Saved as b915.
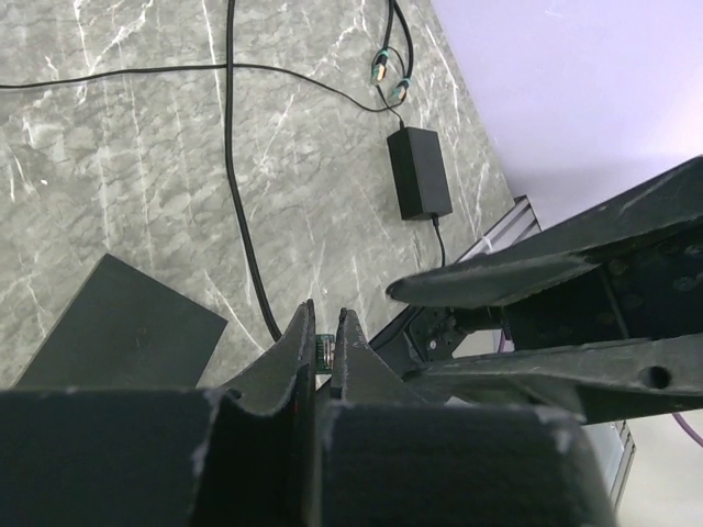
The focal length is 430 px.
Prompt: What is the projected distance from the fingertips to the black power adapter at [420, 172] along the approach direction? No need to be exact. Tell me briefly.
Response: Close to 0.32 m.

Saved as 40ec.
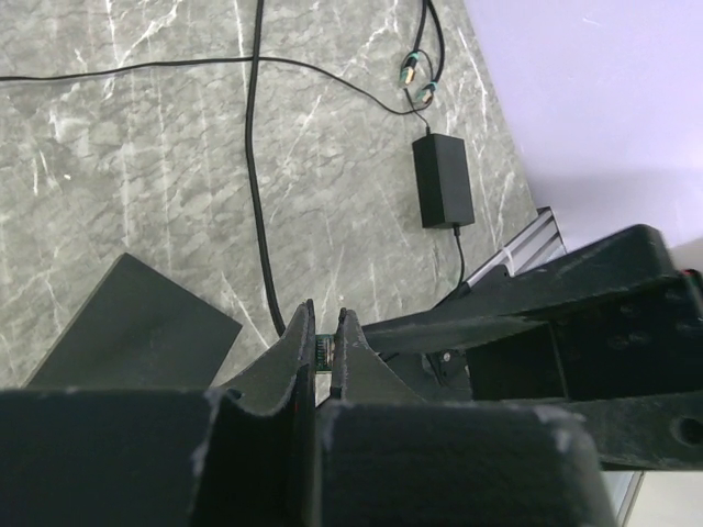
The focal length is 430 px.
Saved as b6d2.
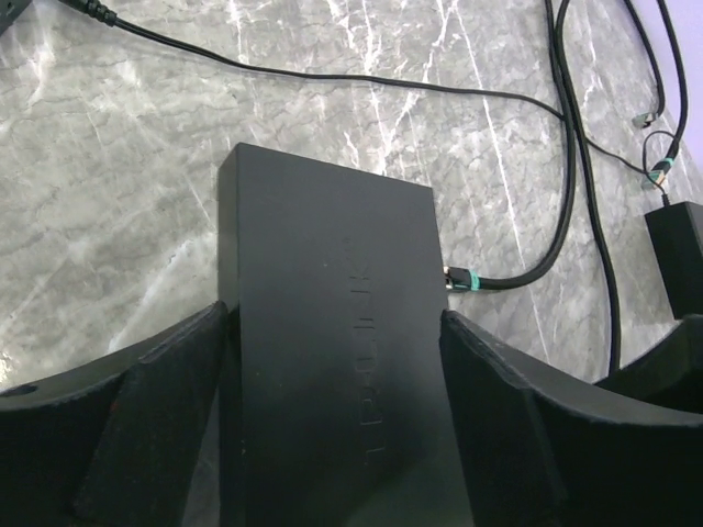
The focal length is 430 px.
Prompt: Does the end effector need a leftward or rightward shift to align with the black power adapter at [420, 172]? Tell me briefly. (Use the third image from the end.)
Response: Easy: right.

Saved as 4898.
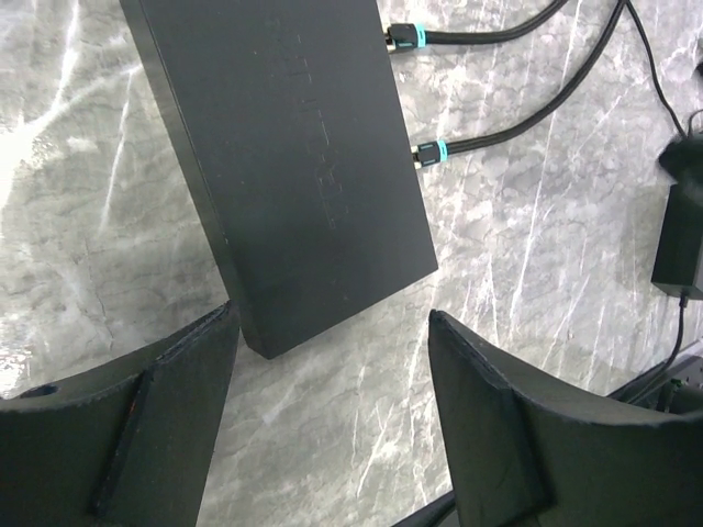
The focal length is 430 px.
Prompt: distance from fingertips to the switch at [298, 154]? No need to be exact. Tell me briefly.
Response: Something like 0.07 m.

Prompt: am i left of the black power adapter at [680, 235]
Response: yes

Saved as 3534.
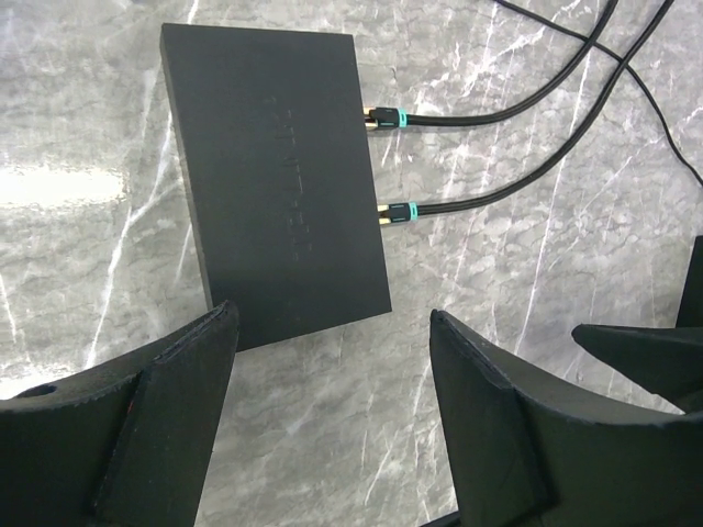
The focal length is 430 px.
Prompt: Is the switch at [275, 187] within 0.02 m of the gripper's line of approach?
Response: no

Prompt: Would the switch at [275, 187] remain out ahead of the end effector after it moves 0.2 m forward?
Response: no

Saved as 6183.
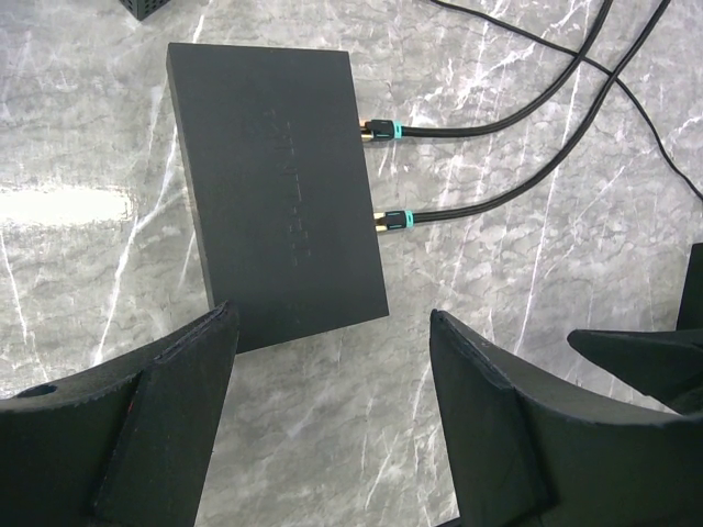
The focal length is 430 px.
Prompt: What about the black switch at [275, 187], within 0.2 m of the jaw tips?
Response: yes

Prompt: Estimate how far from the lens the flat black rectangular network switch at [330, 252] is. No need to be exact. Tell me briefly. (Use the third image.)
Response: Roughly 0.17 m.

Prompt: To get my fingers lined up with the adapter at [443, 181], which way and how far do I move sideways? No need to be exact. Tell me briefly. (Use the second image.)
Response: I'd say 0.11 m right.

